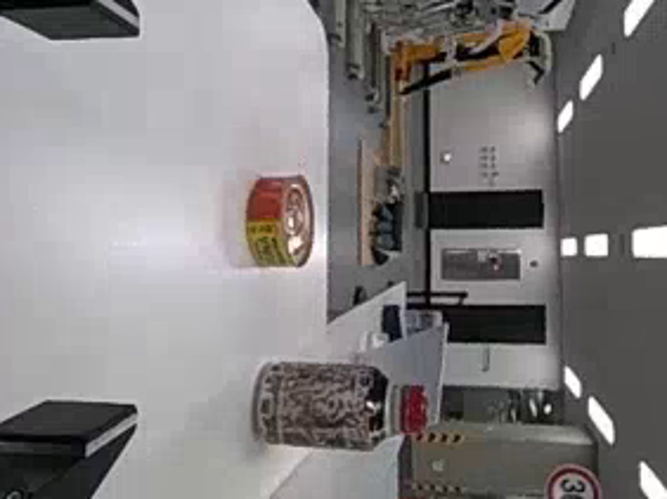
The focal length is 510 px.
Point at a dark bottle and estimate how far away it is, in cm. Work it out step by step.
Pixel: (329, 405)
Edge pixels: (256, 403), (426, 410)
Size in the image = √((426 − 256)² + (410 − 403)²) = 170 px
Actual size ≈ 13.7 cm
Depth = focal length × actual size ÷ size in the image = 510 × 13.7 ÷ 170 = 41.1 cm
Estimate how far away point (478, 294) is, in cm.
1070.1
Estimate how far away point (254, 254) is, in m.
0.41
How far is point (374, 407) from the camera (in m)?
0.40
